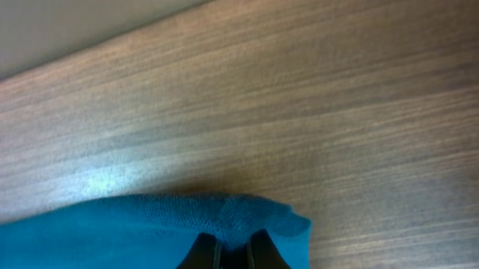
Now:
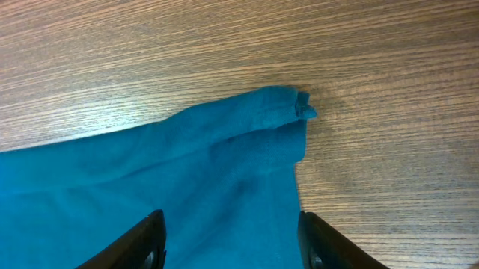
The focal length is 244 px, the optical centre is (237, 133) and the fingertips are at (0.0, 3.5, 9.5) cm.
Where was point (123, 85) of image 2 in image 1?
[124, 151]
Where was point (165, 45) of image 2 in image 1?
[162, 112]
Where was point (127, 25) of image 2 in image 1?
[126, 97]
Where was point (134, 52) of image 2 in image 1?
[133, 121]
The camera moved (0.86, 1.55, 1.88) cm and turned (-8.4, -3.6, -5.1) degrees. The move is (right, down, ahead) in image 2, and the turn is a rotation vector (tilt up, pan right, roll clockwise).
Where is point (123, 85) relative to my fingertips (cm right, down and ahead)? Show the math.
Same point in image 1: (124, 151)
Lens distortion: small
With the camera's turn undone = (124, 151) rotated by (8.4, 3.6, 5.1) degrees = (142, 106)
Disparity in y = 106 − 85 = 21 px
Pixels from centre = 106 − 133 = -27 px
Depth = (focal length × move down − pixels from centre × move ahead) ÷ disparity = (244 × 1.55 − (-27) × 1.88) ÷ 21 = (378.2 − (-50.76)) ÷ 21 = 428.96 ÷ 21 = 20.4 cm
Right of the camera = (x − centre x) × depth ÷ focal length = (123 − 237) × 20.4 ÷ 244 = -9.5 cm
Down from the camera = (y − centre y) × depth ÷ focal length = (85 − 133) × 20.4 ÷ 244 = -4.0 cm
Offset = (right, down, depth) − fingertips = (-9.5, -4.0, 20.4) − (0.0, 3.5, 9.5) = (-9.5, -7.5, 10.9) cm
Would the fingertips close on that exact spot? no
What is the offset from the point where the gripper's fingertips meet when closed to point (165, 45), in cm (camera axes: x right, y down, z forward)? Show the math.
Same point in image 1: (162, 112)
Lens distortion: small
With the camera's turn undone = (162, 112) rotated by (8.4, 3.6, 5.1) degrees = (181, 70)
Disparity in y = 70 − 45 = 25 px
Pixels from centre = 70 − 133 = -63 px
Depth = (focal length × move down − pixels from centre × move ahead) ÷ disparity = (244 × 1.55 − (-63) × 1.88) ÷ 25 = (378.2 − (-118.44)) ÷ 25 = 496.64 ÷ 25 = 19.9 cm
Right of the camera ≈ -5.9 cm
Down from the camera ≈ -7.3 cm
Offset = (right, down, depth) − fingertips = (-5.9, -7.3, 19.9) − (0.0, 3.5, 9.5) = (-5.9, -10.8, 10.4) cm
Would the fingertips close on that exact spot? no
